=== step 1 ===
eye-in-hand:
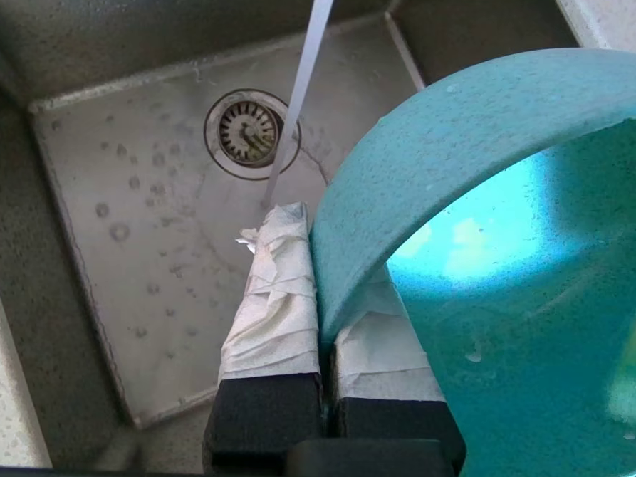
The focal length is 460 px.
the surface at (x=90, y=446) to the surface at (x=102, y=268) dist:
201 mm.
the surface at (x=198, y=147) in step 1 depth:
540 mm.
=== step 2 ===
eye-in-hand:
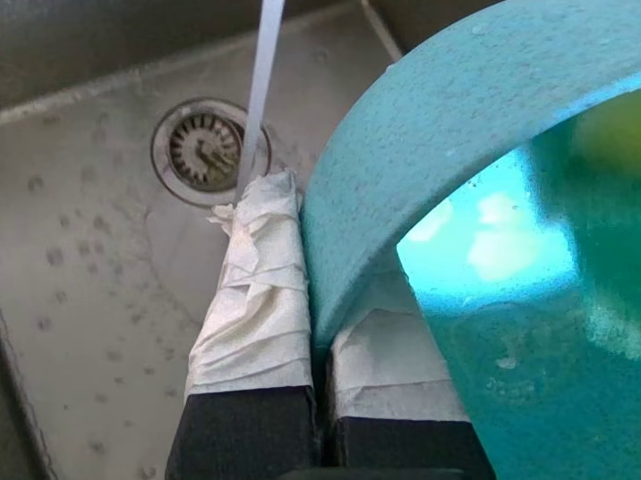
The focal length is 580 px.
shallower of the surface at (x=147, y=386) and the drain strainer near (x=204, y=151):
The surface at (x=147, y=386).
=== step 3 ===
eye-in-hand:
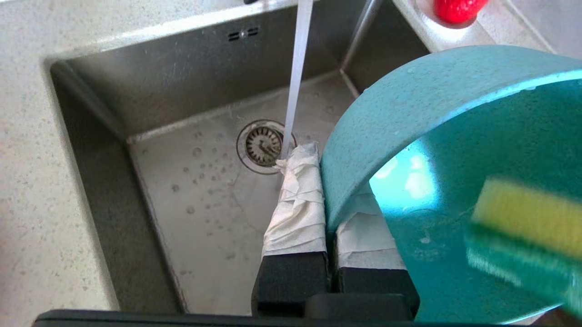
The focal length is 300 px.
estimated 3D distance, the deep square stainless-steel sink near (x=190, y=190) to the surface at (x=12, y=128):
264 mm.
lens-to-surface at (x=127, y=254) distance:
347 mm.
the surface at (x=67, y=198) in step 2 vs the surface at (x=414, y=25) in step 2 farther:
The surface at (x=414, y=25) in step 2.
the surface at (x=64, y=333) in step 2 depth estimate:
476 mm.
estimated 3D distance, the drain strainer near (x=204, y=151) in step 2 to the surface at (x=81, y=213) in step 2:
134 mm.
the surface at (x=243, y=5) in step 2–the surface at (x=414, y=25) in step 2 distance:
176 mm.
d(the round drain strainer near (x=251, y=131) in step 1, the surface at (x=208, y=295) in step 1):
207 mm.
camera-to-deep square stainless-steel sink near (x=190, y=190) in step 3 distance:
531 mm.
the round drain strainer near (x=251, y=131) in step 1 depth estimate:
564 mm.
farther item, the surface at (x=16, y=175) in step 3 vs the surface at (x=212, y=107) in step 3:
The surface at (x=212, y=107) in step 3.
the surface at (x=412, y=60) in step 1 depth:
623 mm.
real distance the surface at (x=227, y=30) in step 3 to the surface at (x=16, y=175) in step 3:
307 mm.
